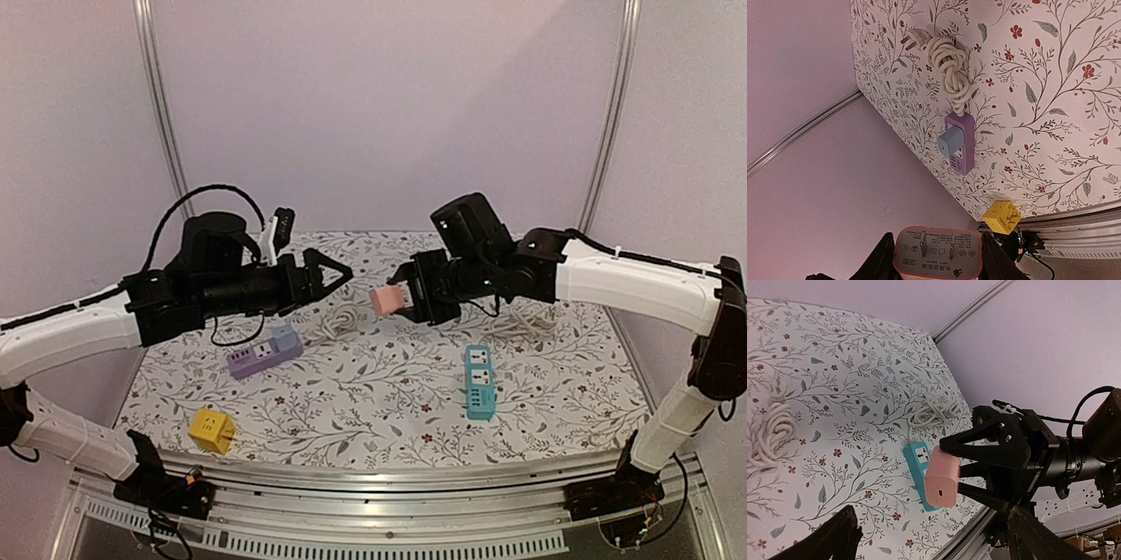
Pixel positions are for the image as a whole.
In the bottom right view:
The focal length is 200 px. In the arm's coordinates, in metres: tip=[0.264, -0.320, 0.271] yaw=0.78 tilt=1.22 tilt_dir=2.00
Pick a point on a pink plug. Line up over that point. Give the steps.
Pink plug: pixel (943, 477)
Going straight down, the gripper lands at: (816, 524)
Offset right in the image ≈ 0.038 m
Offset up in the image ≈ 0.041 m
Image right, in the arm's axes = (cos(yaw), sin(yaw)) = (cos(0.78), sin(0.78)) = (0.711, 0.703)
Image up, in the arm's axes = (-sin(yaw), cos(yaw)) = (-0.703, 0.711)
Move = offset right × image right + offset up × image up = 0.038 × (0.711, 0.703) + 0.041 × (-0.703, 0.711) = (-0.002, 0.056) m
Target = tip + move = (0.264, -0.320) + (-0.002, 0.056) = (0.262, -0.264) m
Length of the move = √((-0.002)² + 0.056²) = 0.056 m
Lined up to begin with (within 0.02 m)? 0.056 ≥ 0.02, so no
